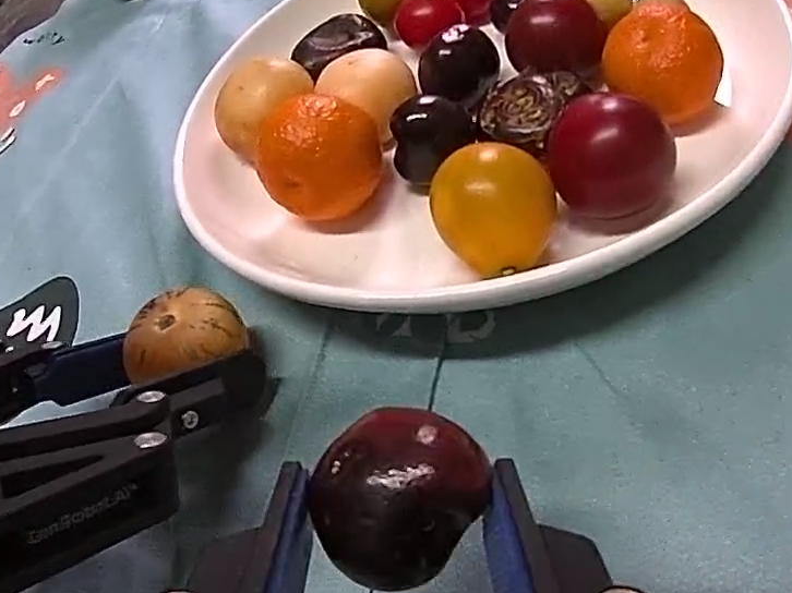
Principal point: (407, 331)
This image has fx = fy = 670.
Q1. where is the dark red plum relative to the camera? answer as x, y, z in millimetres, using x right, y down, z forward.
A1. (0, 30, 108)

